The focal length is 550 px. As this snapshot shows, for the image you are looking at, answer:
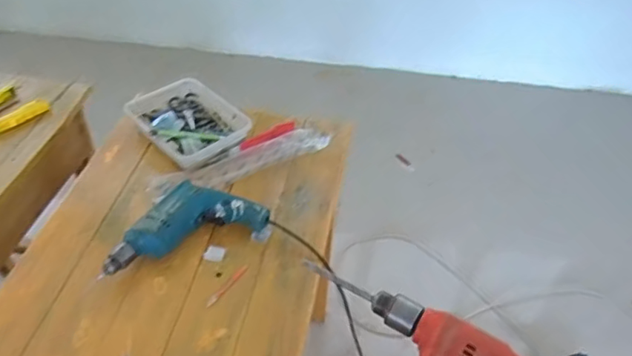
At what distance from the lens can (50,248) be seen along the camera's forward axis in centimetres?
89.7

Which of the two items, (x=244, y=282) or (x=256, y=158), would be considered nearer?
(x=244, y=282)

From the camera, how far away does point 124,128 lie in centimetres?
109.8

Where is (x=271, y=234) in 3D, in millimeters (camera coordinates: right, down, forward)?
(-75, 95, 926)

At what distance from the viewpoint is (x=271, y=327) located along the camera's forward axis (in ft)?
2.652

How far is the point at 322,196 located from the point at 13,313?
526 millimetres

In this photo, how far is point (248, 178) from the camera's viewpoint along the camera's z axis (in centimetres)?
102.2

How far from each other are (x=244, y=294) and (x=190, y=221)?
15.3 centimetres

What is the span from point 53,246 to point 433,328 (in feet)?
2.165

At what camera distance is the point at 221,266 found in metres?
0.885

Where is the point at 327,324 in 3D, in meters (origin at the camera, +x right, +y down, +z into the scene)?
(0.031, 0.398, 1.505)

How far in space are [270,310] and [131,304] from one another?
208mm

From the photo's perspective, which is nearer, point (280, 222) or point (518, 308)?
point (280, 222)

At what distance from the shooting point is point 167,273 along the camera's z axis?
34.24 inches

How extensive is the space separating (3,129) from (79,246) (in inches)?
13.64

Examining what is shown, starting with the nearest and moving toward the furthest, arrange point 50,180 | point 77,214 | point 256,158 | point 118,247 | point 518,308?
point 118,247
point 77,214
point 256,158
point 50,180
point 518,308

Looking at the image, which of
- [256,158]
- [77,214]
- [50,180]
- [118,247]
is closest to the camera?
[118,247]

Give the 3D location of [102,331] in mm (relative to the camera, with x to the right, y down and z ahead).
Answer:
(-305, 220, 792)

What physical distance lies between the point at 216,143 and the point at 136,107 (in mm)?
190

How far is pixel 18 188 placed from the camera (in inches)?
40.50

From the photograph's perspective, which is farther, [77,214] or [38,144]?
[38,144]

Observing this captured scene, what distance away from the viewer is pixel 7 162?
1.028 m

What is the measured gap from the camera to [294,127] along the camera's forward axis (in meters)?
1.132
